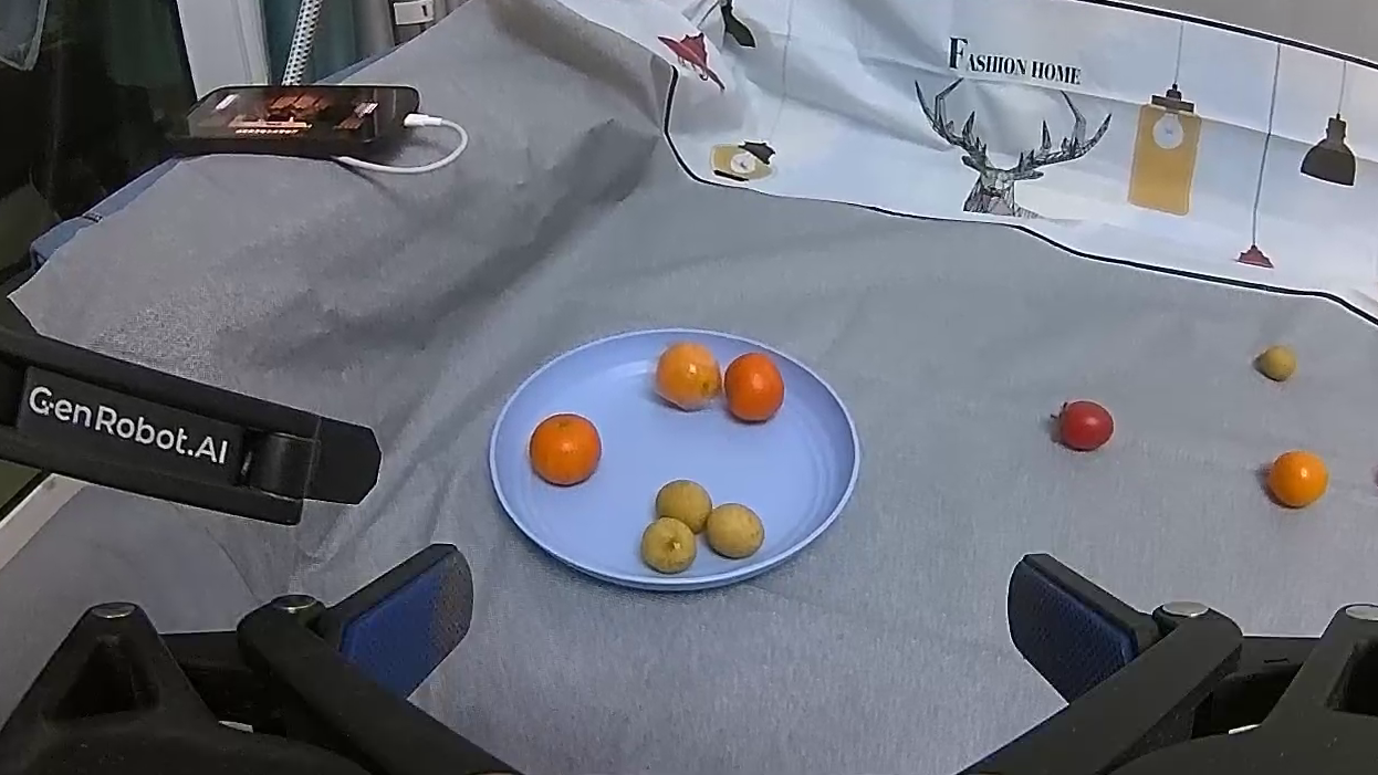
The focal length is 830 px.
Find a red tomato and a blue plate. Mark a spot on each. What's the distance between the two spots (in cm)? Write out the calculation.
Red tomato: pixel (1083, 425), depth ≈ 46.3 cm
Blue plate: pixel (794, 465), depth ≈ 44.9 cm
Difference in the image plane ≈ 17.5 cm
Depth difference = 46.3 - 44.9 = 1.4 cm
Total distance = √(difference in the image plane² + depth difference²) = √(17.5² + 1.4²) = 17.6 cm
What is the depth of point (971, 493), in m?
0.443
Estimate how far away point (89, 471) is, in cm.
11.8
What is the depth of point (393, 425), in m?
0.455
